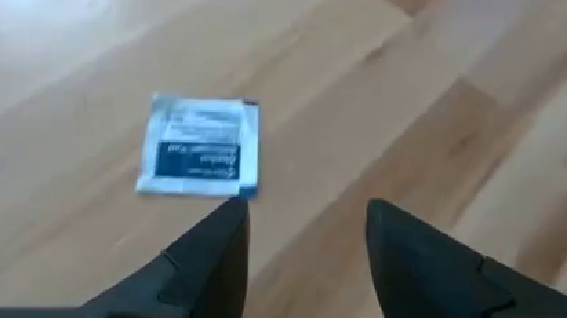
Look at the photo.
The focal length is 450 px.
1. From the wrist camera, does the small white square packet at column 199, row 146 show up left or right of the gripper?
left
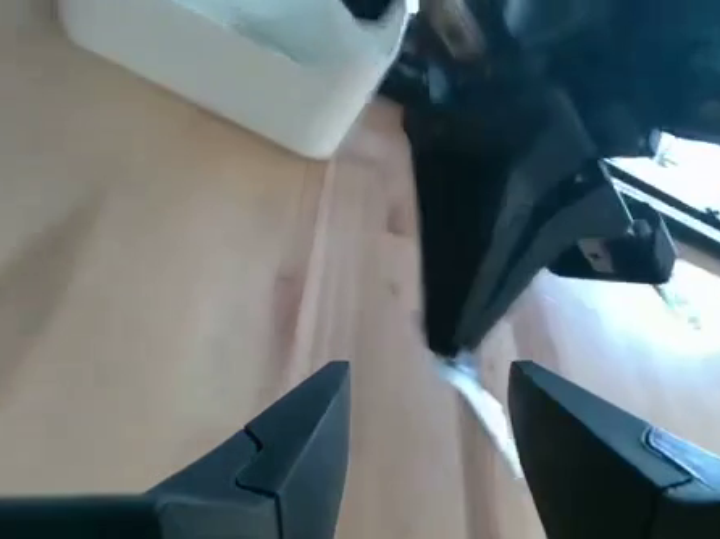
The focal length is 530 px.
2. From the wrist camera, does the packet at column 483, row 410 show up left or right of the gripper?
right
